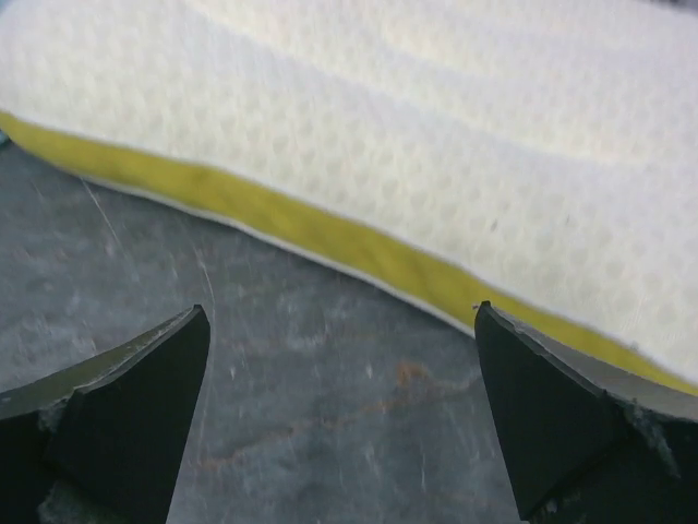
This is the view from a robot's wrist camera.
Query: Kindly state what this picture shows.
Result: The picture shows a white, textured, cushion-like object with a yellow-green border resting on a worn grey surface, with two dark gripper fingers in the foreground.
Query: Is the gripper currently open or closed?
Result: It is open.
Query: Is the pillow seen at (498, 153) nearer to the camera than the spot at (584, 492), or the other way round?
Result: The spot at (584, 492).
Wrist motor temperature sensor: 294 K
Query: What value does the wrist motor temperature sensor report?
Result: The wrist motor temperature sensor reports 294 K.
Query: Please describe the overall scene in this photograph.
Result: A white, dimpled, cushion-like object with a mustard-yellow band along its edge lies across the upper part of the view. Beneath it is a dark grey surface marked with scratches and brownish stains. Two dark gripper fingers extend into the view from the lower corners.
